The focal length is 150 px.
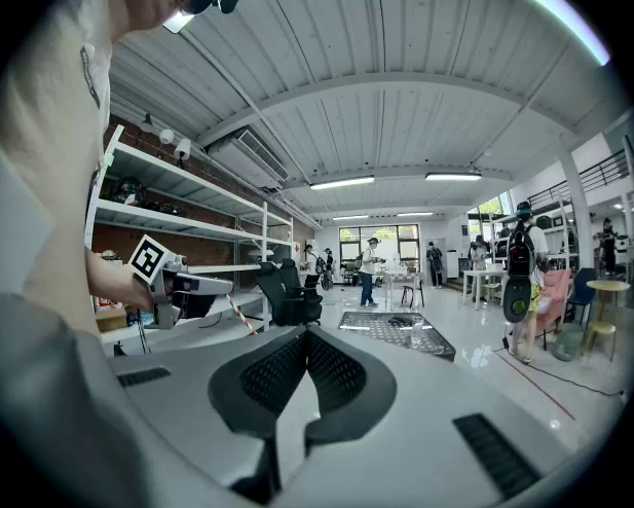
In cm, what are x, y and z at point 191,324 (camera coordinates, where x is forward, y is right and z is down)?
(160.4, -164.3, 93.9)

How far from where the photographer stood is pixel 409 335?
2.561ft

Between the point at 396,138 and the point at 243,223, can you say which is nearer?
the point at 396,138

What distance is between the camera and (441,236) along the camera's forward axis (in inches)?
197.86

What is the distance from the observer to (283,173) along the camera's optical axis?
8.412 ft

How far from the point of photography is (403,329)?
0.870 metres

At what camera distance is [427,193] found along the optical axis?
3681mm

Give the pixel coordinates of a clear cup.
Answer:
[418,329]

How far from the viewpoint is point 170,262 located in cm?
23.3

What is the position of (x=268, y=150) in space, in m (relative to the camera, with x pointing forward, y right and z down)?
(2.129, -0.762, -1.646)

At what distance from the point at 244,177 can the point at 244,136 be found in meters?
0.974

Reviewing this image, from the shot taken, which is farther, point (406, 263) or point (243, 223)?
point (406, 263)

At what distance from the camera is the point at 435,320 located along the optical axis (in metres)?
2.338

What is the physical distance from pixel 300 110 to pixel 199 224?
1766 millimetres

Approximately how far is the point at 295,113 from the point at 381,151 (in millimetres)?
1561

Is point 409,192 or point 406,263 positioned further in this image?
point 406,263

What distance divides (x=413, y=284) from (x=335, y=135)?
3.198 meters

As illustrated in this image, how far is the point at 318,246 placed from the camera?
5.805m
